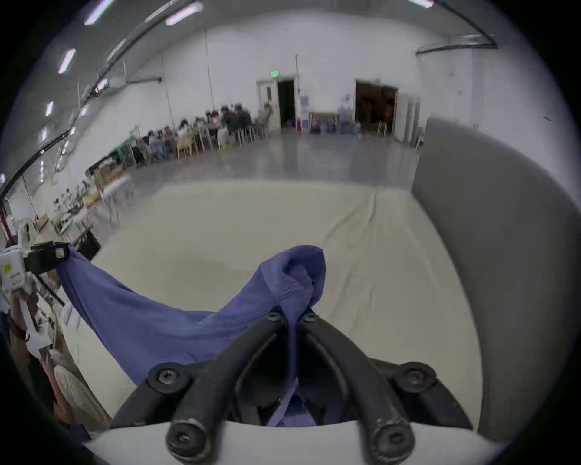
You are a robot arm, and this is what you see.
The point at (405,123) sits 4.05 meters from the camera.
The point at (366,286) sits 0.49 meters from the camera.
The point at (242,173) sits 2.69 meters from the camera.
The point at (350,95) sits 4.57 meters from the camera.
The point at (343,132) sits 4.90 meters from the camera.
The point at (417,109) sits 3.53 meters from the camera.
